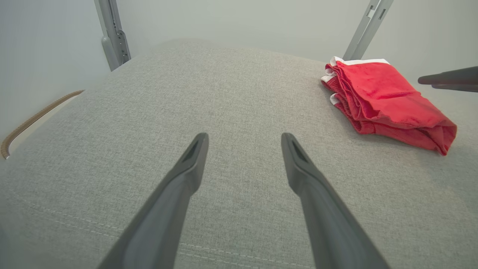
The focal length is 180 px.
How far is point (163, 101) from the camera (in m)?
0.257
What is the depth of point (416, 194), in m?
0.204
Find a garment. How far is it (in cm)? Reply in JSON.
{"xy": [384, 101], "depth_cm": 25.6}
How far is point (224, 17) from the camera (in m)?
0.710
